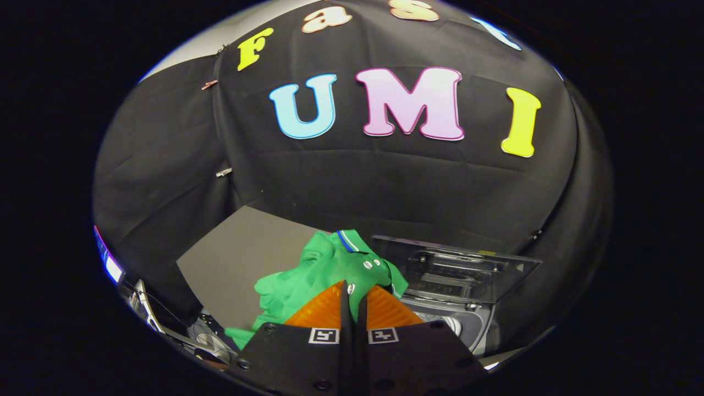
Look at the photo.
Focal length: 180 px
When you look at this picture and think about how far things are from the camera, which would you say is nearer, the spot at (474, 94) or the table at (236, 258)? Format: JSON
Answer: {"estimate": "table at (236, 258)"}
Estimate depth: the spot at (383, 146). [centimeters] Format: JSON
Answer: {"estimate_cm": 64.5}
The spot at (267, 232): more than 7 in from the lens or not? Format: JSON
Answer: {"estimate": true}
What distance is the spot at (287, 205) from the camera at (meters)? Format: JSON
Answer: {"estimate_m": 1.044}
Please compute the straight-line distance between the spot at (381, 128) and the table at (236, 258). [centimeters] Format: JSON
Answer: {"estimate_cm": 65.8}
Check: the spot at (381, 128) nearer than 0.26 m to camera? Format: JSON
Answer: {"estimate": false}
